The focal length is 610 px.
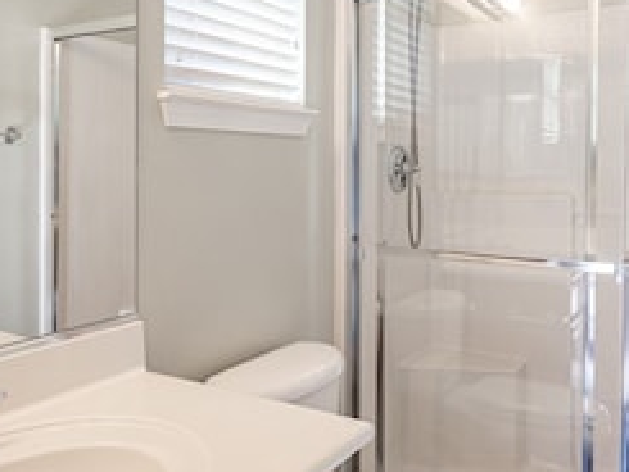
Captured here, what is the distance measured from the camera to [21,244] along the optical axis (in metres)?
1.13

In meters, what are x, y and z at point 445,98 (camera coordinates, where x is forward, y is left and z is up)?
(2.41, -0.52, 0.56)

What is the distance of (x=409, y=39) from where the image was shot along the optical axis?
221cm

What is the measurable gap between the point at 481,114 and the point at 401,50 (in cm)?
42

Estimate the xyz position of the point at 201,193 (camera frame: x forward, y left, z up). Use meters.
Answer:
(1.53, 0.29, 0.12)

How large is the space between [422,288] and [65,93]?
1.50 meters

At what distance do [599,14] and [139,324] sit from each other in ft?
5.64

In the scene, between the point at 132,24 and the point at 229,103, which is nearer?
the point at 132,24

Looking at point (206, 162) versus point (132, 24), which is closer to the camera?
point (132, 24)

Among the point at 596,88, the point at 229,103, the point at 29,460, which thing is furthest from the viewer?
the point at 596,88

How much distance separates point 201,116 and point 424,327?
1264mm

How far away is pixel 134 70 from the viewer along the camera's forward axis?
1308 mm

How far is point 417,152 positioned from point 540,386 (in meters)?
0.95

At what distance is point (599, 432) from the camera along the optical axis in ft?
7.32

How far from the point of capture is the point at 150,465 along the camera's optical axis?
0.96 meters

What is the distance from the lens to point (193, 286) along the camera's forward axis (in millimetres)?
1538

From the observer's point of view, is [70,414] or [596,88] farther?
[596,88]

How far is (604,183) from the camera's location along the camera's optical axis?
2.07 m

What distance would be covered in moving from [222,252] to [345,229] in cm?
61

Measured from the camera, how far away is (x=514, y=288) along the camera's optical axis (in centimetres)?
223

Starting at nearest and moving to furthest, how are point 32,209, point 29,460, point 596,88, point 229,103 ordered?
1. point 29,460
2. point 32,209
3. point 229,103
4. point 596,88

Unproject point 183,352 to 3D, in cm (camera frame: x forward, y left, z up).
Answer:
(152, 32, -27)

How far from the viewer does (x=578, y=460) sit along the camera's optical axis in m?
2.09
